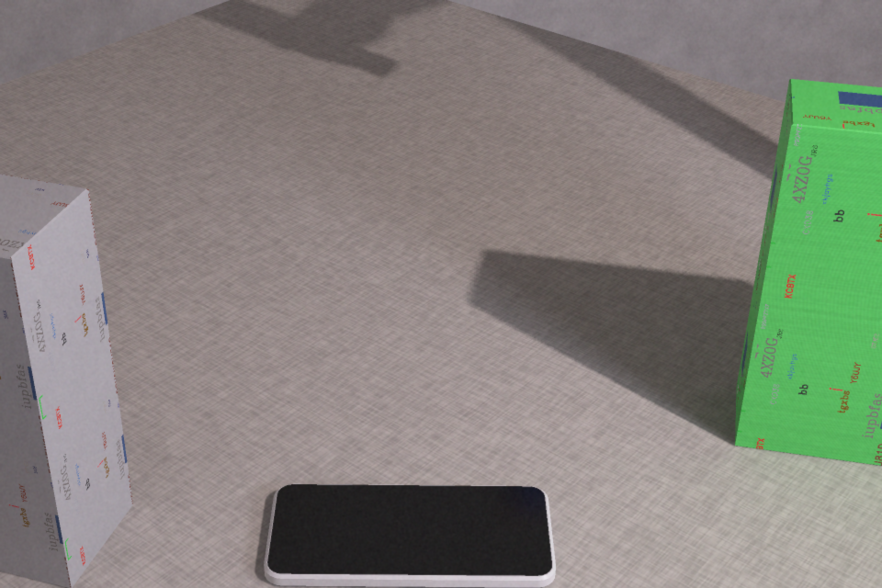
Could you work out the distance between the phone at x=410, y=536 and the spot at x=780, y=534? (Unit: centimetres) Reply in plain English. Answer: Just about 20.5 cm.
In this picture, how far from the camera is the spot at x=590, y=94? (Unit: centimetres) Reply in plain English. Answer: 122.7 cm from the camera.
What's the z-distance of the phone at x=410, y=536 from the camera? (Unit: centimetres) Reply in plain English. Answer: Roughly 72.0 cm.
